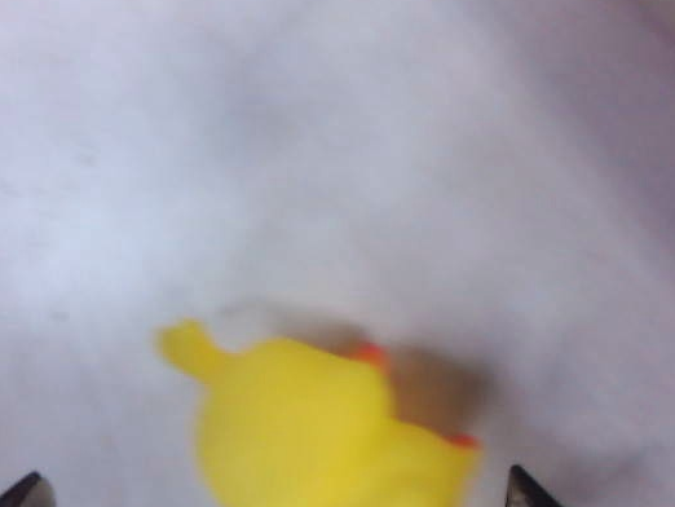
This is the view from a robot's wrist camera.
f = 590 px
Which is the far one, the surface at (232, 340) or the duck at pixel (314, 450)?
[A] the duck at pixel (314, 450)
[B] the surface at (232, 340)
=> B
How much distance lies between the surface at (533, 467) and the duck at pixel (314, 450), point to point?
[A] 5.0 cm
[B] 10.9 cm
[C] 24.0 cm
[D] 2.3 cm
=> A
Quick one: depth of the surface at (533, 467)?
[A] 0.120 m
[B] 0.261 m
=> A
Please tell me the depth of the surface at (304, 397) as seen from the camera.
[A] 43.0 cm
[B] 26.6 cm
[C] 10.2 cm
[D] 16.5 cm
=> C
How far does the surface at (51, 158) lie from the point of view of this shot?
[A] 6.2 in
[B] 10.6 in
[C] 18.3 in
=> A
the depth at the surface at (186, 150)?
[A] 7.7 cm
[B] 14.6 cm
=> B
